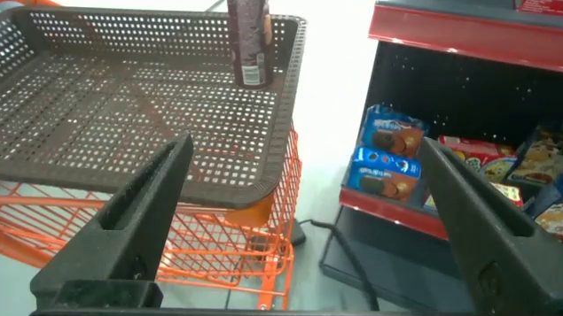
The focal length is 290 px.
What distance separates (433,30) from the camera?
35.6 centimetres

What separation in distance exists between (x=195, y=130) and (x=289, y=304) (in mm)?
762

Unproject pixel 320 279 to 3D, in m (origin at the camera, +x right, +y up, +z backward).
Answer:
(0.134, -0.417, -0.985)

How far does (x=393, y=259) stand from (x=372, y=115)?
1.725 feet

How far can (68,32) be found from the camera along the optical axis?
0.528 meters

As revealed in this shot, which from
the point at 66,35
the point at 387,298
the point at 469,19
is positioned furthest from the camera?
the point at 387,298

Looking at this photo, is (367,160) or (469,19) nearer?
(469,19)

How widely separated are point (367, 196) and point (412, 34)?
366mm

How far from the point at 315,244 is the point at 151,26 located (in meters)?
0.852

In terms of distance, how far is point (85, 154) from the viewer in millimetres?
382

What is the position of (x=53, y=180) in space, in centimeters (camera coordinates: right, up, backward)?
(-23.2, -2.3, -29.1)

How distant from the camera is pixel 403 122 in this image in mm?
683

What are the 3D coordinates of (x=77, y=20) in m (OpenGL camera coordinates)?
(-0.364, 0.245, -0.514)

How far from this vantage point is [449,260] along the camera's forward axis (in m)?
0.941

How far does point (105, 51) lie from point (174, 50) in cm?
13.5

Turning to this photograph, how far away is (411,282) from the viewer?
90.5cm

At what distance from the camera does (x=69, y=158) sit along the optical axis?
37.8 cm

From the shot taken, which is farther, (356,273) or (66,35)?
(356,273)

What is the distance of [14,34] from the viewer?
0.519 meters

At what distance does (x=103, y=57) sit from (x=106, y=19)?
70 millimetres

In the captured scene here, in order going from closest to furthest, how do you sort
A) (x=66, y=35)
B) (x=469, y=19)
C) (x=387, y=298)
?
(x=469, y=19) < (x=66, y=35) < (x=387, y=298)

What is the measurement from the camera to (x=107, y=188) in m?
0.286

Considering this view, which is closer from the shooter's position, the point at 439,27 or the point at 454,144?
the point at 439,27
